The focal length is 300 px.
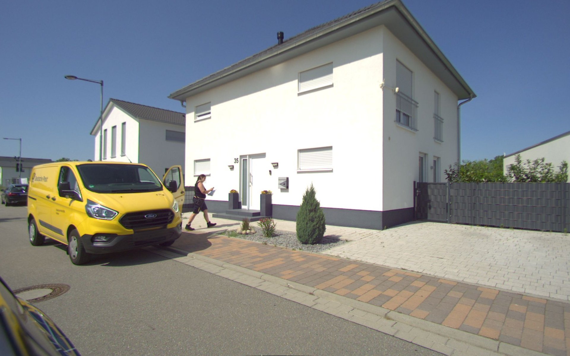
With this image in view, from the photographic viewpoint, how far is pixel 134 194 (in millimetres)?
5781

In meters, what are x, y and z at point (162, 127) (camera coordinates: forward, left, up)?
(20.27, 8.07, 3.28)

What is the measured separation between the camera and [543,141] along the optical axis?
914cm

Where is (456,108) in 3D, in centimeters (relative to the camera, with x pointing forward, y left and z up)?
(1447, -857, 325)

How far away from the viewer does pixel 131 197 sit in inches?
224

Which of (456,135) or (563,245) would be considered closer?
(563,245)

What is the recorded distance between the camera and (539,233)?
24.2ft

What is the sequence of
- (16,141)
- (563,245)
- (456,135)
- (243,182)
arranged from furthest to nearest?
1. (16,141)
2. (456,135)
3. (243,182)
4. (563,245)

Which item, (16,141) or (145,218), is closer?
(145,218)

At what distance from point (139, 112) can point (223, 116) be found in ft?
33.8

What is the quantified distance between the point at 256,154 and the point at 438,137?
7.57 m

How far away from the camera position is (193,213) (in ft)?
29.3

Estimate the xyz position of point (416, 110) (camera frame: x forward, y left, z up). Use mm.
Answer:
(10161, -4653, 2230)

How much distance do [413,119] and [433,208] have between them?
298 cm

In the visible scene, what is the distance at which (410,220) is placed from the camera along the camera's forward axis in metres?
9.59

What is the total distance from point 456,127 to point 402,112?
6.89 meters

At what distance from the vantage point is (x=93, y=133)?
25.0m

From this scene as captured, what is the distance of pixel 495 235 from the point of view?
285 inches

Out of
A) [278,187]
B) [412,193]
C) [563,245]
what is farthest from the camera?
[278,187]

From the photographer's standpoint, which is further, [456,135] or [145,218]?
[456,135]

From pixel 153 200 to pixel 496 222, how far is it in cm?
897

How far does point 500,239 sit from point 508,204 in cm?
204

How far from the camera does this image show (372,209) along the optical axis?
835 centimetres
